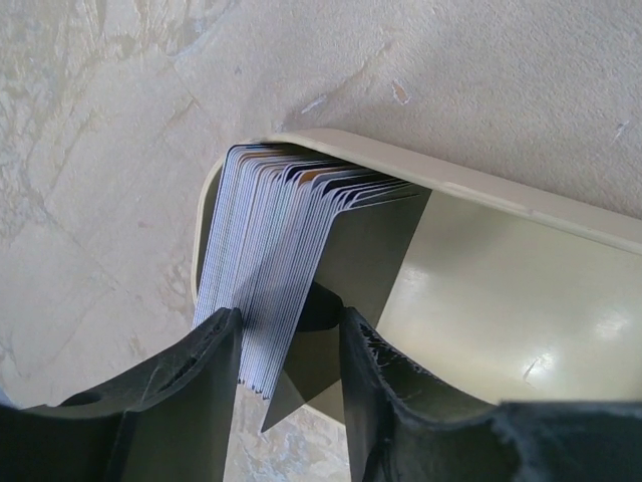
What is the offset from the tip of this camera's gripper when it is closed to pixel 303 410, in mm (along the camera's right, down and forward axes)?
(1, 64, 83)

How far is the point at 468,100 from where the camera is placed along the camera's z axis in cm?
15.2

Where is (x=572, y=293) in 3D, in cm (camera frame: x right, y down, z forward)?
(8.9, 1.9, 15.3)

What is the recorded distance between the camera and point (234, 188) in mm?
127

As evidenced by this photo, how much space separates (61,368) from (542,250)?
343 millimetres

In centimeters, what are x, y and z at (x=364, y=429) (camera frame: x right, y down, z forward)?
(0.8, 3.6, 8.2)

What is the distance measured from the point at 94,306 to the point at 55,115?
0.402 feet

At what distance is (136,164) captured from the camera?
22.9 centimetres

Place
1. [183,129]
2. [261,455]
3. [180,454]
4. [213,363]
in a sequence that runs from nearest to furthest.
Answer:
[180,454], [213,363], [183,129], [261,455]

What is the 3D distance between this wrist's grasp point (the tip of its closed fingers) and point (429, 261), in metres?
0.06

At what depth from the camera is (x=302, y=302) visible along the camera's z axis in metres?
0.12

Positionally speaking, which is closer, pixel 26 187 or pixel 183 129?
pixel 183 129

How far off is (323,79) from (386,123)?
31mm

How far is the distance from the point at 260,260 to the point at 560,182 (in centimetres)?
10.4

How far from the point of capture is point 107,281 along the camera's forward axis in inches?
10.63

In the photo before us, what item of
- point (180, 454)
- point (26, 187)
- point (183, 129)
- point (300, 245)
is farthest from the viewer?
point (26, 187)

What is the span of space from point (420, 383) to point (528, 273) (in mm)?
94

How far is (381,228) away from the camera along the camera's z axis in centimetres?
14.1

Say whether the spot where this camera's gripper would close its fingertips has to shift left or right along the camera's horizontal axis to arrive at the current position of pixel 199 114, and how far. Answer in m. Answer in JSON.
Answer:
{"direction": "left", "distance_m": 0.047}

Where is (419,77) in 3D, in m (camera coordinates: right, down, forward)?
(0.036, -0.059, 0.156)

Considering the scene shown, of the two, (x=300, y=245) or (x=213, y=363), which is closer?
(x=213, y=363)

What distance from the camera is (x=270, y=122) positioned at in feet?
0.61

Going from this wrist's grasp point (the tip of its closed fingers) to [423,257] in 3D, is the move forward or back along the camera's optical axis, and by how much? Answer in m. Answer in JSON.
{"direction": "forward", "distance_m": 0.025}

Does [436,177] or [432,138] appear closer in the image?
[436,177]

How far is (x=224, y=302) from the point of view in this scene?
5.50 inches

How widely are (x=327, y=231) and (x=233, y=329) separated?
4.0 cm

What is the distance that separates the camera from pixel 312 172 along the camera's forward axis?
0.396 feet
